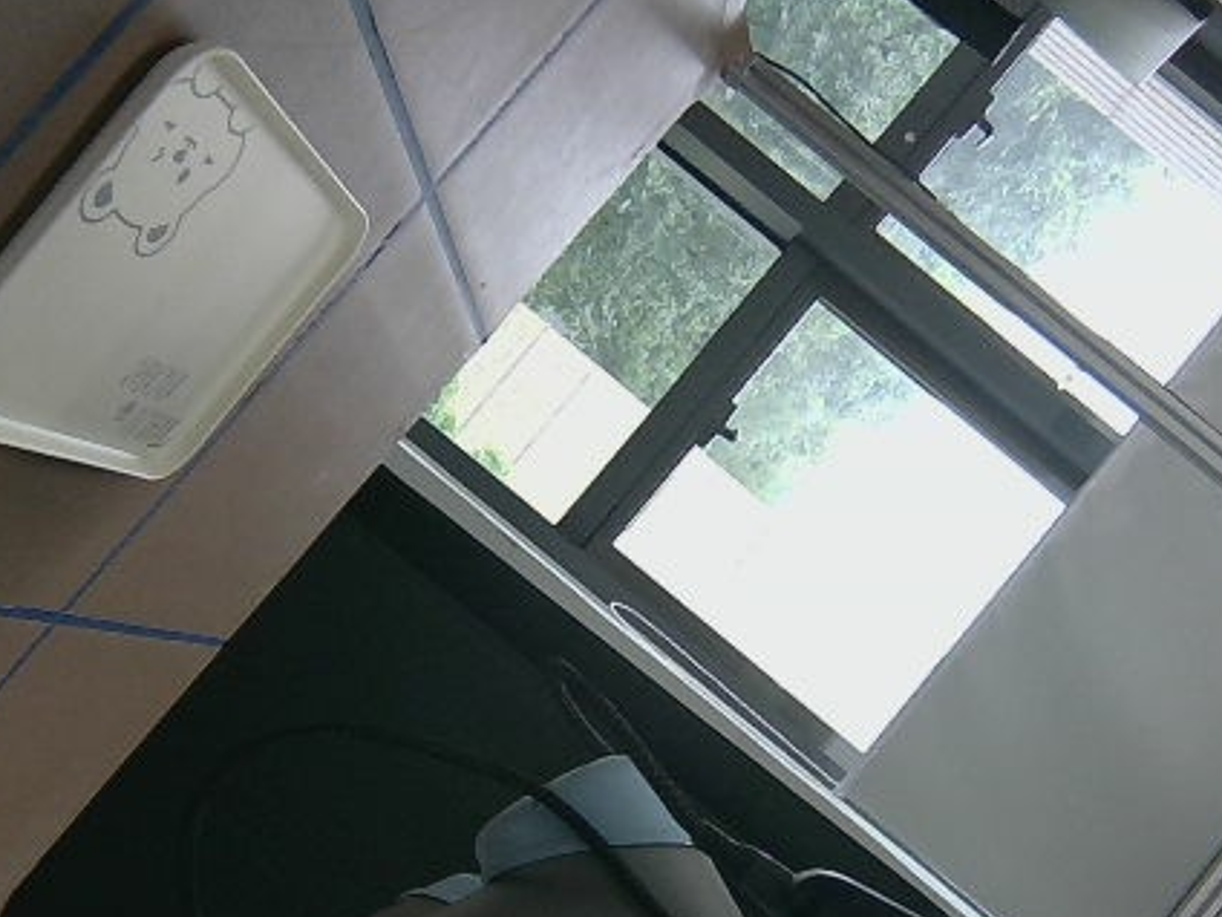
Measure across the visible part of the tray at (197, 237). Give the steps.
Real span ≈ 22.3 cm
Edges: (23, 447), (289, 121)
Span in the image = sqrt((289 - 23)^2 + (447 - 121)^2) = 421 px
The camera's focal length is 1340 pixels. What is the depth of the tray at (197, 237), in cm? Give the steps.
Distance = focal length * real span / span in the image = 1340 * 22.3 / 421 = 71.0 cm
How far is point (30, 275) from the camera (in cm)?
61.2
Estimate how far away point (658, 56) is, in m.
1.184
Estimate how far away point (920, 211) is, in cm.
136.0
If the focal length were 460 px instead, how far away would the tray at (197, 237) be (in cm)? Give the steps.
Distance = focal length * real span / span in the image = 460 * 22.3 / 421 = 24.4 cm
